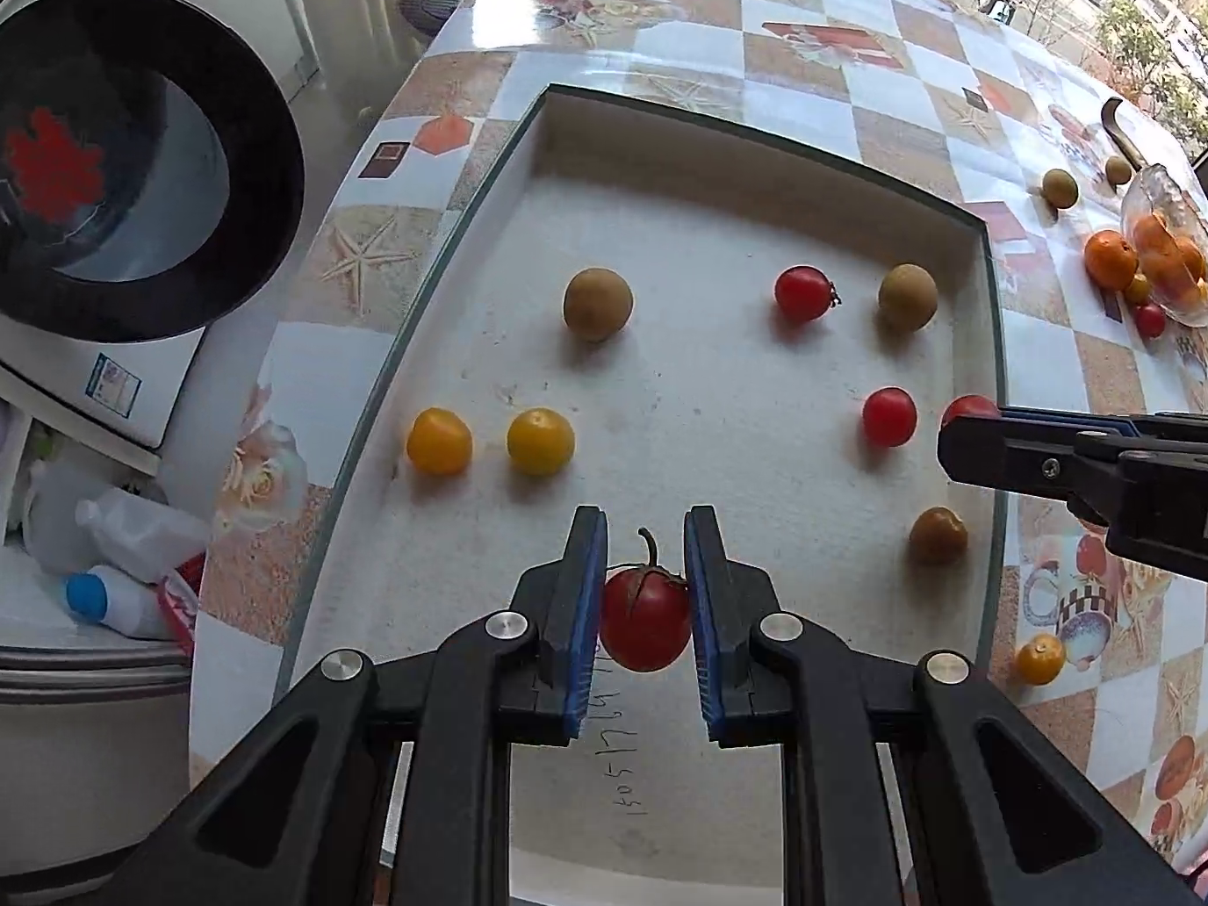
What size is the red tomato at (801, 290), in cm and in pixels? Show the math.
Real size: about 2.1 cm
Edges: (788, 270), (818, 316)
Apparent size = sqrt((818 - 788)^2 + (316 - 270)^2) = 55 px
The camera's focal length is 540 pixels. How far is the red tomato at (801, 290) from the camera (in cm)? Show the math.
Distance = focal length * real size / apparent size = 540 * 2.1 / 55 = 20.6 cm
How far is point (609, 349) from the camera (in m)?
0.20
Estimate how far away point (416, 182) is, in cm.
22.5
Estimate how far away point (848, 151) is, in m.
0.26
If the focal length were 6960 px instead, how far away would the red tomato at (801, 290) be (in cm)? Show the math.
Distance = focal length * real size / apparent size = 6960 * 2.1 / 55 = 265.7 cm
